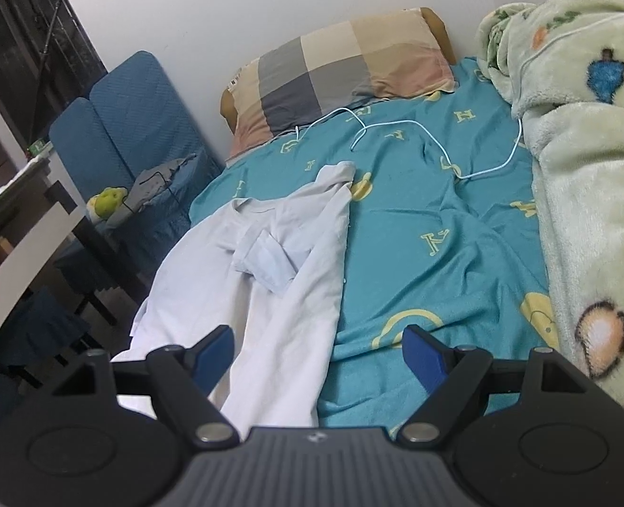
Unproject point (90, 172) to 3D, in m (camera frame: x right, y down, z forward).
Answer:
(-1.039, -0.373, 1.385)

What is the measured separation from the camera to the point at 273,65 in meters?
1.038

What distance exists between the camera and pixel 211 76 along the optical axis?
49.48 inches

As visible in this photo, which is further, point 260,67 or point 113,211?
point 113,211

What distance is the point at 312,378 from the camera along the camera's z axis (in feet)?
1.043

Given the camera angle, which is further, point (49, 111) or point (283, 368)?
point (49, 111)

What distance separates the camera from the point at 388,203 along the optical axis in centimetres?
53.1

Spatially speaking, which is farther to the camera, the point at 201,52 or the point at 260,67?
the point at 201,52

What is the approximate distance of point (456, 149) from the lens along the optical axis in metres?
0.585

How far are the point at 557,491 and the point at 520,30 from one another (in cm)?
62.4

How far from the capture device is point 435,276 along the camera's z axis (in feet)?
1.267

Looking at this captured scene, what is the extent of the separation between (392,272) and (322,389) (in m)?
0.168

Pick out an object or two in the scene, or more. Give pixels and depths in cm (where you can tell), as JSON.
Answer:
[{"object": "checked pillow", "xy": [341, 67], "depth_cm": 95.0}, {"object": "white cable", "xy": [437, 141]}, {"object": "fluffy green blanket", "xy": [611, 200], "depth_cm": 18.5}, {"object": "teal sheet", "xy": [431, 219], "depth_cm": 46.9}, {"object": "white garment", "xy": [274, 256], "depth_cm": 49.1}]

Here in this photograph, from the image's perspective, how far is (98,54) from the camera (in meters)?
1.180

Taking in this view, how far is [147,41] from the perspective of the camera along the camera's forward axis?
1.157 metres

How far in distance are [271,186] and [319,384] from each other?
1.737 feet

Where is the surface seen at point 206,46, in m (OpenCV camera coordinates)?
(-0.419, -0.812, 1.175)
